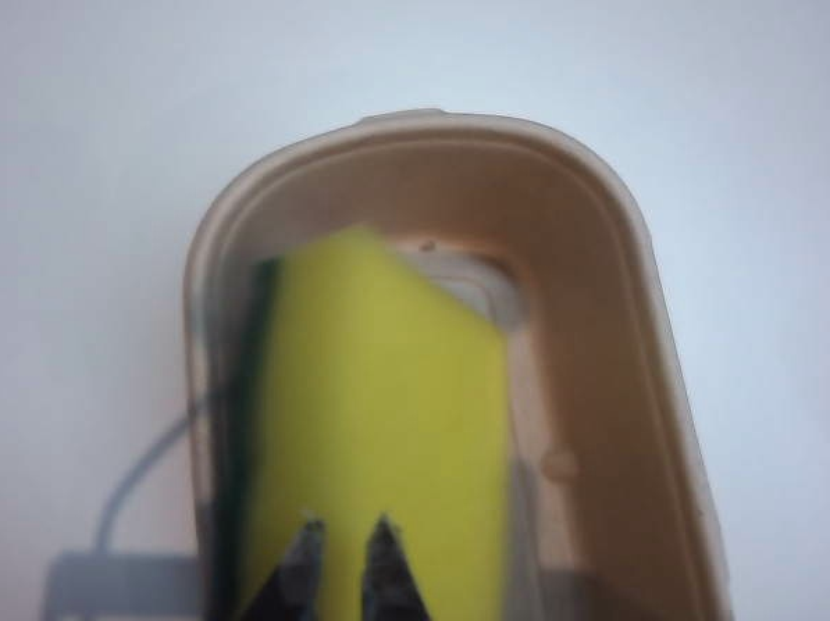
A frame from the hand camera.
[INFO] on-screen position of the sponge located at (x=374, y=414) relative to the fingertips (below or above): above
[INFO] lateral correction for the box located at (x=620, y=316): right
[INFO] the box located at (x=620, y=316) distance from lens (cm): 16.2
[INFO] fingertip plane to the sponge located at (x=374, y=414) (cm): 4.4
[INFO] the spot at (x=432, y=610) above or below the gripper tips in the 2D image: below
